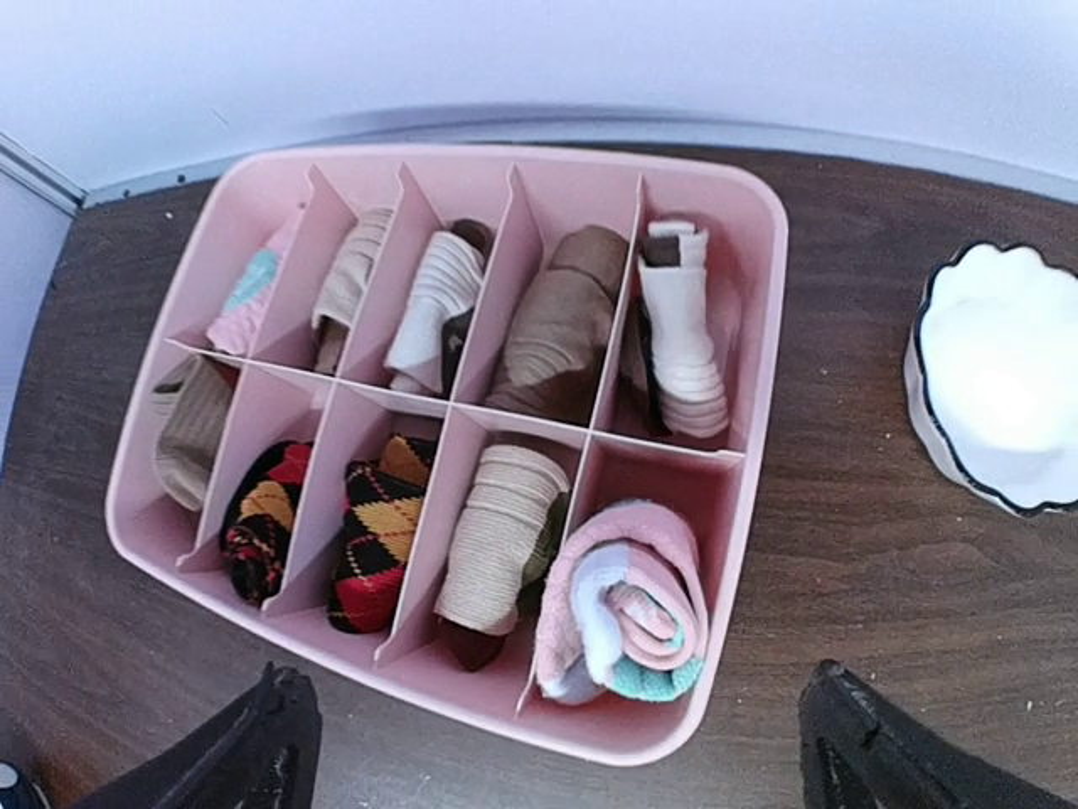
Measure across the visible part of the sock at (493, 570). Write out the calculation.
Actual span ≈ 9.5 cm
Opposite edges: (461, 660), (536, 452)
Span in the image = √((536 - 461)² + (660 - 452)²) = 221 px
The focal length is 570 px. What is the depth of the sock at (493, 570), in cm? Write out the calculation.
Distance = focal length · actual span / span in the image = 570 · 9.5 / 221 = 24.5 cm
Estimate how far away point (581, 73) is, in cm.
30.9
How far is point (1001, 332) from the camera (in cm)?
24.1
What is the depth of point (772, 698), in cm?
23.8
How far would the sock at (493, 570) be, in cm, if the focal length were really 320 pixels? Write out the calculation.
Distance = focal length · actual span / span in the image = 320 · 9.5 / 221 = 13.8 cm
